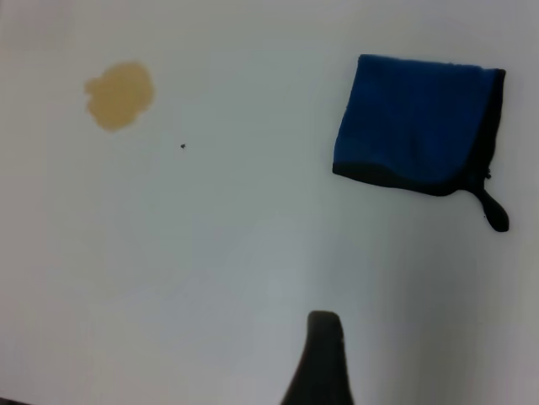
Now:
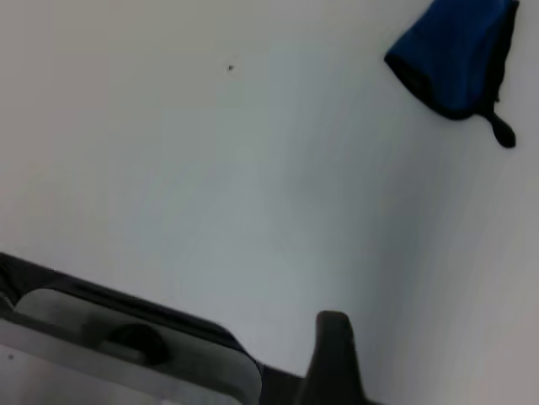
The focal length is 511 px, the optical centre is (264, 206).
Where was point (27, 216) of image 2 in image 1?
out of view
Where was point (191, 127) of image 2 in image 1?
[152, 213]
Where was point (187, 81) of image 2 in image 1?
[143, 166]
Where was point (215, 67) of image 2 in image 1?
[170, 147]
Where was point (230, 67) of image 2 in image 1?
[186, 146]
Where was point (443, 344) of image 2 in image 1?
out of view
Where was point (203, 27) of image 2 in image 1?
[154, 110]
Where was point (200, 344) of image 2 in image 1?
out of view
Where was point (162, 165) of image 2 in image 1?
[124, 258]
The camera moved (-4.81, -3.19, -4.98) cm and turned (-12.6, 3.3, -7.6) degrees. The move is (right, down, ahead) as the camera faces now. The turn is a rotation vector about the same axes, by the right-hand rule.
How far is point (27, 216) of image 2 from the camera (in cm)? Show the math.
In image 1: out of view, so can't triangulate
Estimated depth ≈ 50.0 cm
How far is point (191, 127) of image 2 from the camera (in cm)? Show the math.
In image 1: (152, 213)
Lens distortion: small
Corrected for the turn = (152, 213) rotated by (12.6, -3.3, 7.6) degrees = (125, 81)
Shift in x = 125 − 191 = -66 px
Pixels from centre = 125 − 264 = -139 px
Depth = (focal length × move right − pixels from centre × move ahead) / shift = (511 × (-4.81) − (-139) × (-4.98)) / (-66) = (-2457.91 − 692.22) / (-66) = -3150.13 / (-66) = 47.7 cm
